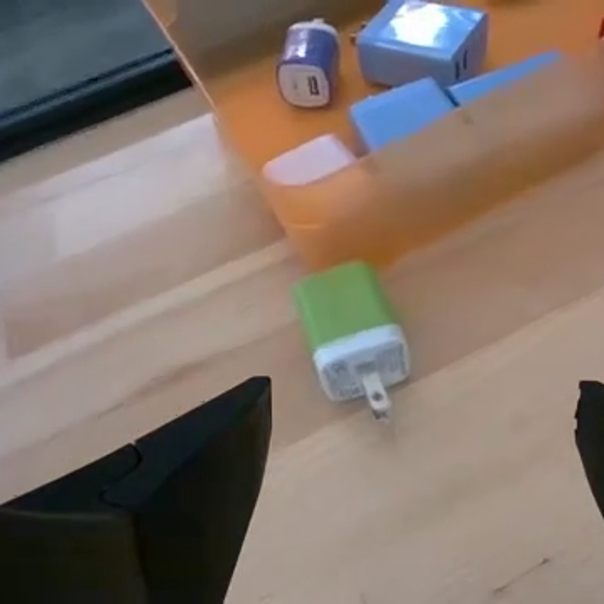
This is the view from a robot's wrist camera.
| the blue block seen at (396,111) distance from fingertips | 6.9 inches |
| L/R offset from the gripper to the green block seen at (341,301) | left by 0.8 inches |
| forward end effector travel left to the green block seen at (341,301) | 3.3 inches |
